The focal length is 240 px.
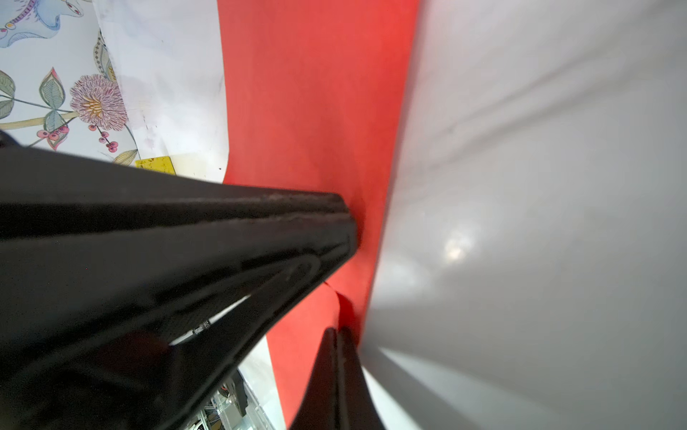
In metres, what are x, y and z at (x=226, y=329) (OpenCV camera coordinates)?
(-0.031, 0.033, 0.068)

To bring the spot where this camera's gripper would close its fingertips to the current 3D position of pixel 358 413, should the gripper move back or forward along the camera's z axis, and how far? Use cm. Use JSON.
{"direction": "back", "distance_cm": 3.7}

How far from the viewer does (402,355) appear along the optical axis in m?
0.075

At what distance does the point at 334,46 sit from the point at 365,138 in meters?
0.023

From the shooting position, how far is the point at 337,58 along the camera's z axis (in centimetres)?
6.2

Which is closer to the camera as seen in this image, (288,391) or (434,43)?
(434,43)

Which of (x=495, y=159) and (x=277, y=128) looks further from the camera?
(x=277, y=128)

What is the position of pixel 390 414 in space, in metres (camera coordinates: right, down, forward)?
(0.020, 0.072, 0.088)

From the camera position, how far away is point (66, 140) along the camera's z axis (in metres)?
0.427

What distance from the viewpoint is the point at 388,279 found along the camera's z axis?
0.232 ft

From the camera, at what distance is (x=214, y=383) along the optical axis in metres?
0.065

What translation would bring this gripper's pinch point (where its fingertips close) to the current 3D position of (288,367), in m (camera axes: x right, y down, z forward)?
(-0.025, 0.037, 0.043)

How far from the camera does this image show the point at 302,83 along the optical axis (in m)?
0.074

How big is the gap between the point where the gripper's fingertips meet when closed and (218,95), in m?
0.121

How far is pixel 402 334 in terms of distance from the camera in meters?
0.073

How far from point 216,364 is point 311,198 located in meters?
0.049

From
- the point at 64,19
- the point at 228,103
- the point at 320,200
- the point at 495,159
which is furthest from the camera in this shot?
the point at 64,19

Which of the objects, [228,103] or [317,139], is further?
[228,103]

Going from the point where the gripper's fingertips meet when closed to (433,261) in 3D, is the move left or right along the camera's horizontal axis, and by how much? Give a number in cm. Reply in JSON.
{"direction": "right", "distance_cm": 2.5}

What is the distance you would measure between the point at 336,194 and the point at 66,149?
1.990 feet

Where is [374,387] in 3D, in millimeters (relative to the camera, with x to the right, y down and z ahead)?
(15, 65, 91)

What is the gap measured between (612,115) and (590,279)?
0.077 feet

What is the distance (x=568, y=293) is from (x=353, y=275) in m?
0.052

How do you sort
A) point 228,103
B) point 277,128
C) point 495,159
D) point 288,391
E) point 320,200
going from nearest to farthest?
point 495,159, point 320,200, point 277,128, point 228,103, point 288,391

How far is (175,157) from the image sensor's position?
0.755ft

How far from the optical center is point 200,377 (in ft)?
0.209

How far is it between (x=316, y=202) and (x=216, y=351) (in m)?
0.047
